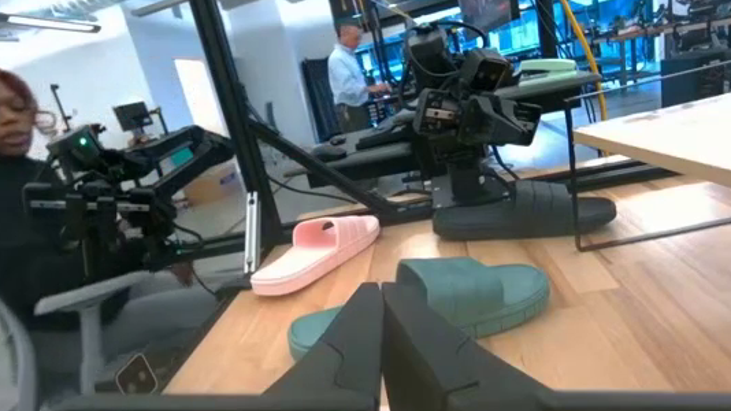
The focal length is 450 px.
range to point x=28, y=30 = 4.2 metres
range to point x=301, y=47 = 5.0 metres
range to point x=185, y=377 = 0.5 metres
